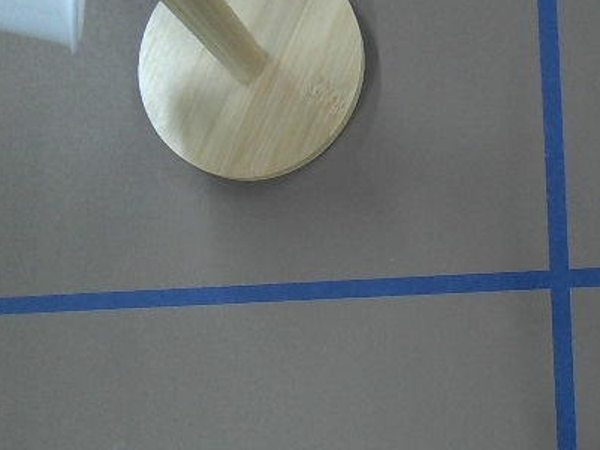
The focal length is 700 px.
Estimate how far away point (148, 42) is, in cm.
38.6
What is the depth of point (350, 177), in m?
0.384
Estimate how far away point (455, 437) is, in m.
0.374
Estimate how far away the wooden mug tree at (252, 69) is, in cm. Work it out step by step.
Real span ≈ 12.7 cm
Endpoints: (138, 69), (362, 69)
Span in the image = 362 − 138 = 224 px
Distance = focal length × real span ÷ span in the image = 700 × 12.7 ÷ 224 = 39.7 cm
